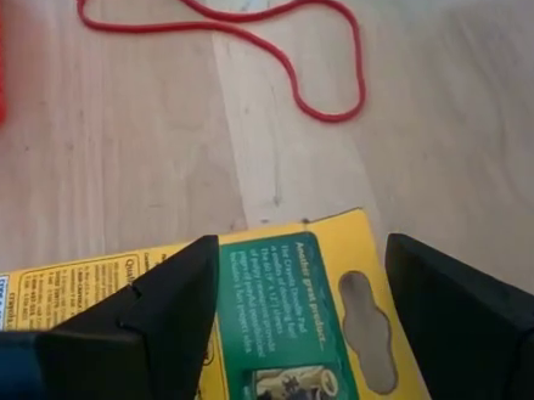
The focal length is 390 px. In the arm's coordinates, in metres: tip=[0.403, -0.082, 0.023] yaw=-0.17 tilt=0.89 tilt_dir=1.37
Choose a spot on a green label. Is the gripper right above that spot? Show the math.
Green label: pixel (274, 297)
Going straight down, the gripper lands at: (296, 263)
Gap right in the picture ≈ -0.008 m
Gap up in the picture ≈ -0.009 m
Picture right, in the arm's axes = (cos(yaw), sin(yaw)) = (cos(-0.17), sin(-0.17)) = (0.986, -0.169)
Picture up, in the arm's axes = (-sin(yaw), cos(yaw)) = (0.169, 0.986)
Move = gap right × picture right + gap up × picture up = -0.008 × (0.986, -0.169) + (-0.009) × (0.169, 0.986) = (-0.009, -0.008) m
New position = tip + move = (0.403, -0.082) + (-0.009, -0.008) = (0.394, -0.090) m
Distance to move = √((-0.009)² + (-0.008)²) = 0.012 m
Lined up (within 0.02 m)? 0.012 < 0.02, so yes
